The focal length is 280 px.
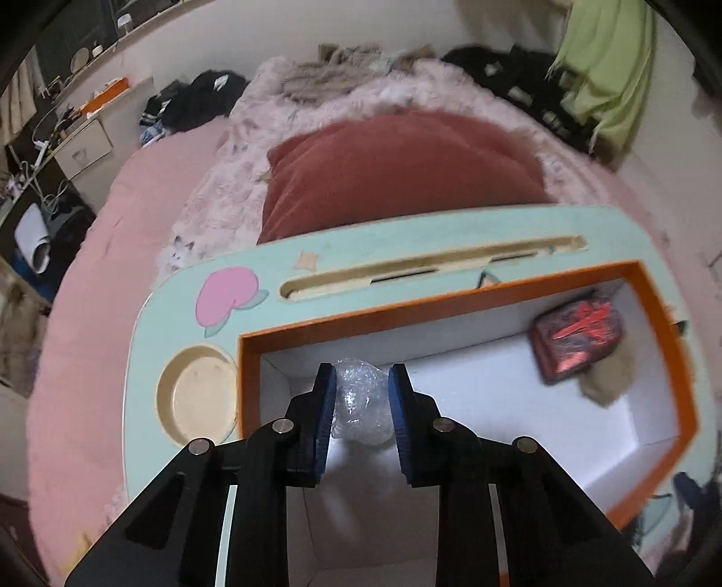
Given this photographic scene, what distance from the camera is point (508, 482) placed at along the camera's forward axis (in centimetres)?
5.6

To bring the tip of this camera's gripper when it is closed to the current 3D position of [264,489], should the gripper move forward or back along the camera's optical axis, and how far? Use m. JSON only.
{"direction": "back", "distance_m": 0.079}

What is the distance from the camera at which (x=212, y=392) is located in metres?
0.163

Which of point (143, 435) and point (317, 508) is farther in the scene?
point (143, 435)

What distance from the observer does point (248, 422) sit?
0.095 meters

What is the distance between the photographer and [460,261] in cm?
20.1

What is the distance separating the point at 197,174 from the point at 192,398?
60.7cm

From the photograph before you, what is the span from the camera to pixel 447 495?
0.050 meters

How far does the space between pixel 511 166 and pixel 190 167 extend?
72.5 cm

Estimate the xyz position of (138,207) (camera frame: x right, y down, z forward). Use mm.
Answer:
(-569, -244, 517)

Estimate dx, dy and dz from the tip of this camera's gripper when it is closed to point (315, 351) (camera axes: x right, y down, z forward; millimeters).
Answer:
(-20, -12, -1)

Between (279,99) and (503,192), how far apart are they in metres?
0.771

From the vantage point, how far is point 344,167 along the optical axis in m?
0.228

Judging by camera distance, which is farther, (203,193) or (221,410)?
(203,193)

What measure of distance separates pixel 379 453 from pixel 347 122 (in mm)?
341

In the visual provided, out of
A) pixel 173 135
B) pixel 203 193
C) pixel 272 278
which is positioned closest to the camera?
pixel 272 278

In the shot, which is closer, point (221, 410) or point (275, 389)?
point (275, 389)

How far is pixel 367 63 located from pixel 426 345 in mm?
987

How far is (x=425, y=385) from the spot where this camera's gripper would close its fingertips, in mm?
47

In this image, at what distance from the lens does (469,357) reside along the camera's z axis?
158 millimetres

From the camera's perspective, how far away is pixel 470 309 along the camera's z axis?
0.392 ft

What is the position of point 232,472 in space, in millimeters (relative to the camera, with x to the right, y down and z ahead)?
(-36, 49, 63)

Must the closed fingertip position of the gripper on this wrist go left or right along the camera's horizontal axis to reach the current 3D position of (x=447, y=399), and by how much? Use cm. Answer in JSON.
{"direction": "right", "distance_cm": 5.1}

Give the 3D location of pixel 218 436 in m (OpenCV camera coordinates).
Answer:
(-0.089, 0.085, 0.145)

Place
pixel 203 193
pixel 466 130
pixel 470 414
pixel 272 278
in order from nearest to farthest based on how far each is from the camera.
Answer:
pixel 470 414 → pixel 272 278 → pixel 466 130 → pixel 203 193

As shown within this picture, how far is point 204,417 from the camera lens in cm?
15.4

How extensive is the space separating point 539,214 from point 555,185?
1.218 feet
